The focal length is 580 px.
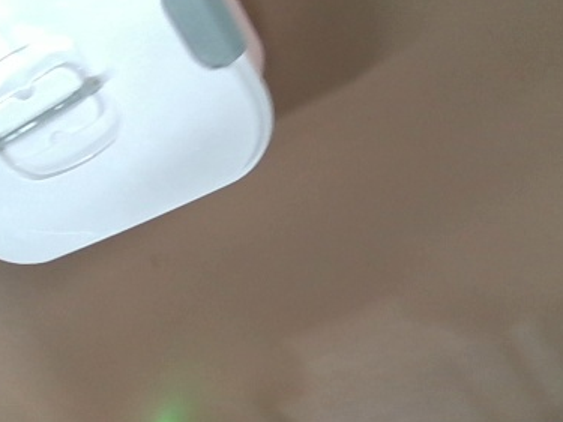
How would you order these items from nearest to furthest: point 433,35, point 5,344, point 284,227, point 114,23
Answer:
point 114,23
point 433,35
point 284,227
point 5,344

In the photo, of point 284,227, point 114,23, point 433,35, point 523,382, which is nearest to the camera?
point 114,23

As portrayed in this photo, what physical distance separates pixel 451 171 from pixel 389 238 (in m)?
0.10

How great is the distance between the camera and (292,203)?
64.9cm

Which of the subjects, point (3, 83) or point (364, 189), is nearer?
point (3, 83)

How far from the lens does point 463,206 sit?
0.62 metres

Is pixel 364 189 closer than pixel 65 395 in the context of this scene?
Yes

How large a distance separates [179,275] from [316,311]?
0.589 ft

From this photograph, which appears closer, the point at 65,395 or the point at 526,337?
the point at 526,337

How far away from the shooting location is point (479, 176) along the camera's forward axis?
1.970ft

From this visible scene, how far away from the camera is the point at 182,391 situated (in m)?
0.86

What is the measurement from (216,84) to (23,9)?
146 millimetres

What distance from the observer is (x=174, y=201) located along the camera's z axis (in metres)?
0.49

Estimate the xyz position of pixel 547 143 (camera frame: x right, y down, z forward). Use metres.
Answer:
(0.251, -0.063, 0.573)

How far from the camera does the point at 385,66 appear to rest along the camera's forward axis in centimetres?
55.2

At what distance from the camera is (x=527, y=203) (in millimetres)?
611

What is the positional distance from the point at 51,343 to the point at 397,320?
0.51m

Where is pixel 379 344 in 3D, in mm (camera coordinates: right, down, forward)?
(125, 174, 752)

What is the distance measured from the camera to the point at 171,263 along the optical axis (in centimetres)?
72.2

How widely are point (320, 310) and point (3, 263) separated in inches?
17.05

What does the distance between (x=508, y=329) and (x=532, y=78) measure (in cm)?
31.2

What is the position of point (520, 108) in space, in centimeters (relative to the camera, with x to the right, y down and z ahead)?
(21.9, -9.3, 55.8)

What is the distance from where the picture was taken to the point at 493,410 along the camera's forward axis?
0.79m
